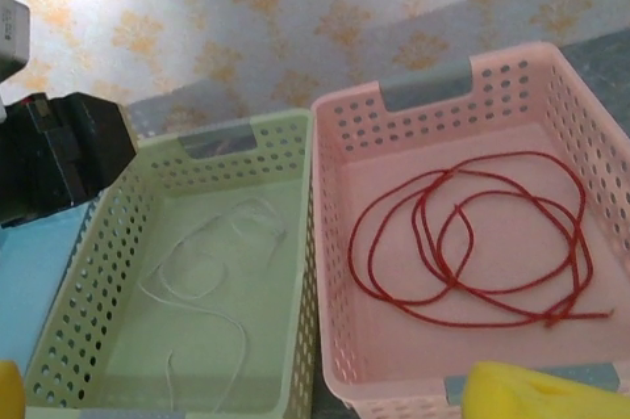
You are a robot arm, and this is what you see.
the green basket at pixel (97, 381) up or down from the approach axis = down
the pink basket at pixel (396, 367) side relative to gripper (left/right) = right
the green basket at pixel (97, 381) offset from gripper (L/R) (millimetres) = left by 126
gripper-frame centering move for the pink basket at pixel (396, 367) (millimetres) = right by 111, then down by 202
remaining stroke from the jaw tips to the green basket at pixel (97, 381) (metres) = 0.260
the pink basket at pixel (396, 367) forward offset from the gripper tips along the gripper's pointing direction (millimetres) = 208
